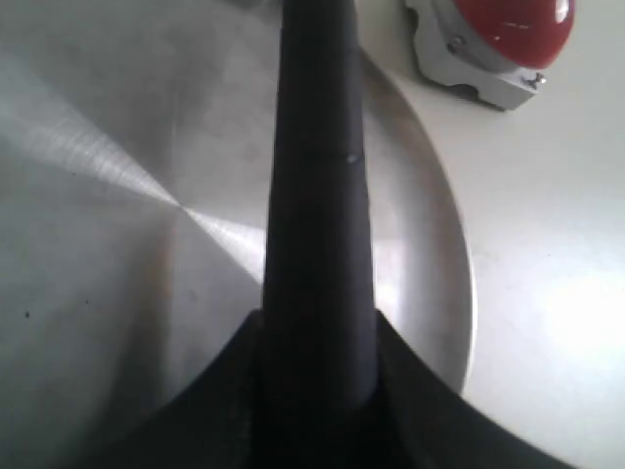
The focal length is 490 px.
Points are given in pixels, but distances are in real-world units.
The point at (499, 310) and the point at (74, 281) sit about 18.9cm from each other.
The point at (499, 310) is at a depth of 24.2cm.
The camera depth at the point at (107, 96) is 18.3cm.
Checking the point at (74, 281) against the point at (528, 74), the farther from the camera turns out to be the point at (528, 74).
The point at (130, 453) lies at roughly 6.2cm from the camera.
